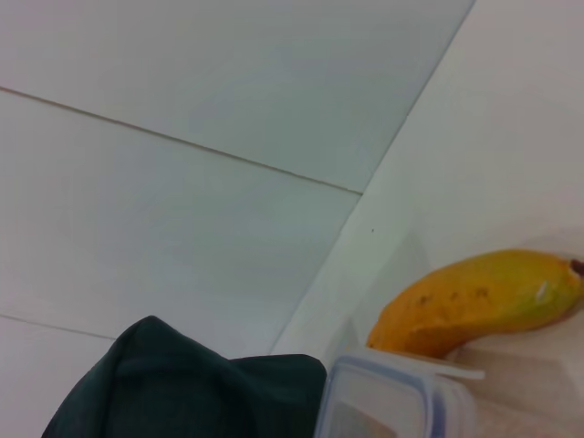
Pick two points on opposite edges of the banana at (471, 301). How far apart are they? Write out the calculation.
Physical size ~ 3.6 cm
Opposite edges: (459, 262), (482, 336)
Size in pixels = sqrt((482 - 459)**2 + (336 - 262)**2) = 77 px
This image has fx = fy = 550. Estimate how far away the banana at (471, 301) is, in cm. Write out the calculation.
Distance = focal length * physical size / size in pixels = 550 * 3.6 / 77 = 25.7 cm
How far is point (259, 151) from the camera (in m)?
0.54
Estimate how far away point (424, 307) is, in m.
0.28
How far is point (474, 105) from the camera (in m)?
0.38
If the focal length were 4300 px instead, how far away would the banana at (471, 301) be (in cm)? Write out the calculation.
Distance = focal length * physical size / size in pixels = 4300 * 3.6 / 77 = 201.0 cm
